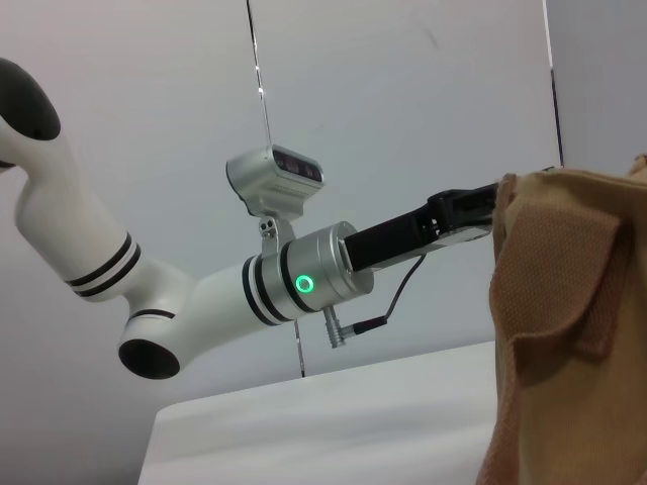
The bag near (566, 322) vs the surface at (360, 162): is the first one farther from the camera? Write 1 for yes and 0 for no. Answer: 0
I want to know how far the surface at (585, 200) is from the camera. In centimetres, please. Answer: 29.1 centimetres.
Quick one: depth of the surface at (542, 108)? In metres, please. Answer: Depth: 0.849 metres.
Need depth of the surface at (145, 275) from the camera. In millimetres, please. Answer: Roughly 559 millimetres from the viewpoint.
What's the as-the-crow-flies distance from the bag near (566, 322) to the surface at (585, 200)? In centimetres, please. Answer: I'd say 5.8 centimetres.
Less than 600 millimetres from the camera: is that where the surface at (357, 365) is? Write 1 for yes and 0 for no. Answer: 0
